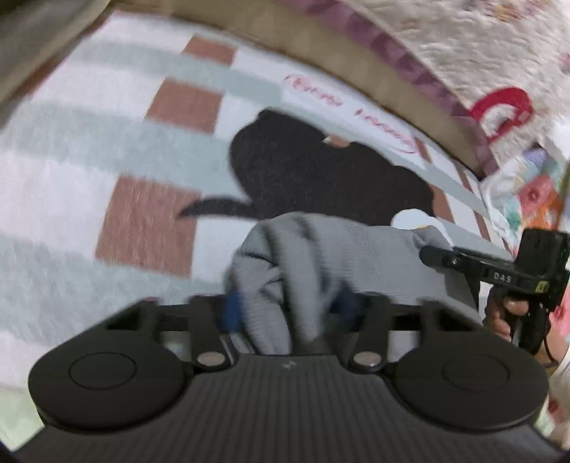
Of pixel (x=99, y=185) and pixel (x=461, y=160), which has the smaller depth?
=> Pixel (x=99, y=185).
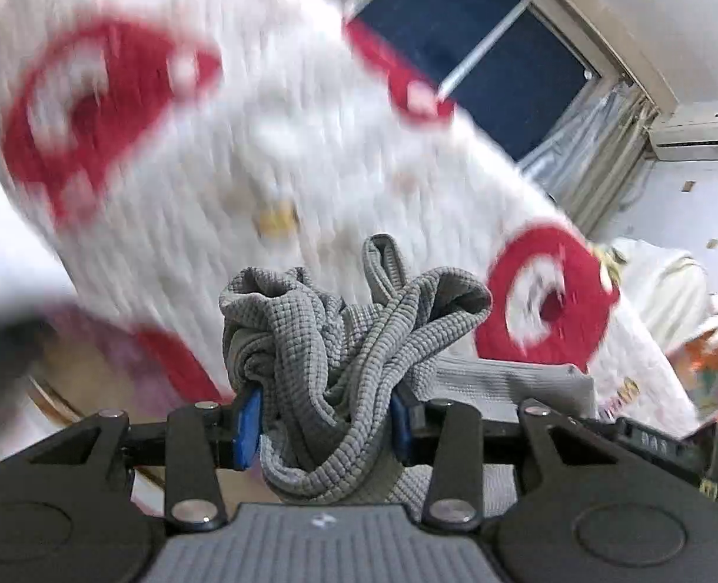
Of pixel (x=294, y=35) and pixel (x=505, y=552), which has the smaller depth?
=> Pixel (x=505, y=552).
